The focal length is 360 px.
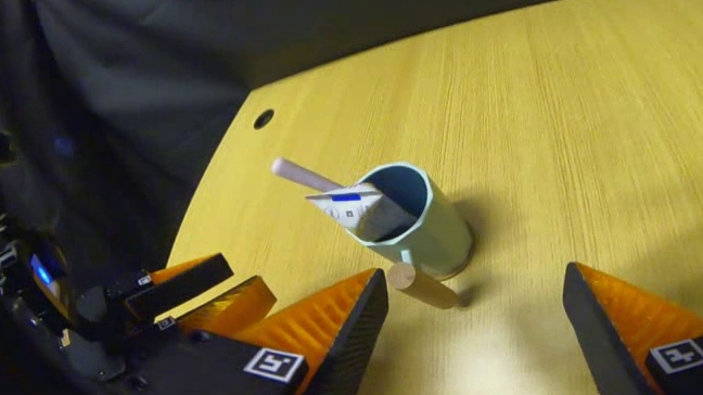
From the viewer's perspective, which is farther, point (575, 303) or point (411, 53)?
point (411, 53)

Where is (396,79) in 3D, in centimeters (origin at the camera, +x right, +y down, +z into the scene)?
(6.7, -21.5, 53.6)

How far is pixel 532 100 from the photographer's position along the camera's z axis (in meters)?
0.36

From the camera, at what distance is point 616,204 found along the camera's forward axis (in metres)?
0.24

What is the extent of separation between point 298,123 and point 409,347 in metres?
0.47

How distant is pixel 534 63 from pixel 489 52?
0.09 meters

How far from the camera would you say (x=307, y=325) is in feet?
0.40

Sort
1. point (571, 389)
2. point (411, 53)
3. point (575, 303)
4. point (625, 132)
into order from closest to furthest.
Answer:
point (575, 303)
point (571, 389)
point (625, 132)
point (411, 53)

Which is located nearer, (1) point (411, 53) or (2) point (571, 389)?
(2) point (571, 389)

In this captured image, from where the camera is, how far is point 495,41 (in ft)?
1.50

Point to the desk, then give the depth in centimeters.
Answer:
(644, 165), 24.0 centimeters

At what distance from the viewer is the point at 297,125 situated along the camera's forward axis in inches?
24.57

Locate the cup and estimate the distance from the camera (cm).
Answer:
[427, 232], 24.9 cm

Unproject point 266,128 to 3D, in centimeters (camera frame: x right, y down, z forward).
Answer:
(-17.8, -14.6, 68.8)

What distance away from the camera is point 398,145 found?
0.45 m

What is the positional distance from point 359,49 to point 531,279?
58.1cm

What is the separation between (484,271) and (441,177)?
135 mm

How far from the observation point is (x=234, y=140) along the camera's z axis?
2.446ft

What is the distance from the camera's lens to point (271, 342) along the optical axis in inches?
4.29
